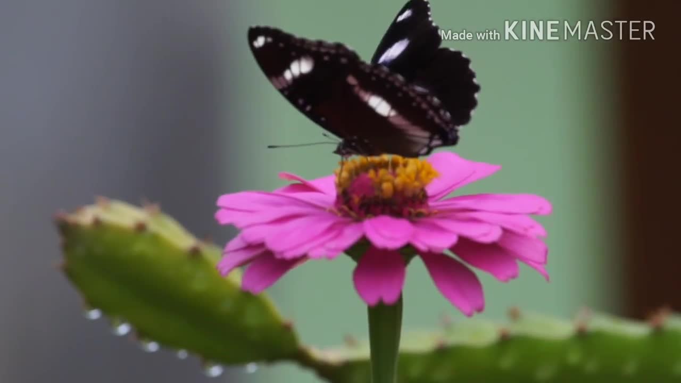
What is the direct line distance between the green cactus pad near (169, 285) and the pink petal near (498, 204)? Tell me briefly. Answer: Around 9.6 cm, point to point.
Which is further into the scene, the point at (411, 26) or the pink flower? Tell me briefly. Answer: The point at (411, 26), I'd say.
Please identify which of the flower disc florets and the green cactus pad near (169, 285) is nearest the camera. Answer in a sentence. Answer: I'd say the flower disc florets.
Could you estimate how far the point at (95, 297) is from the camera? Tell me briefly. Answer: Approximately 31.1 cm.
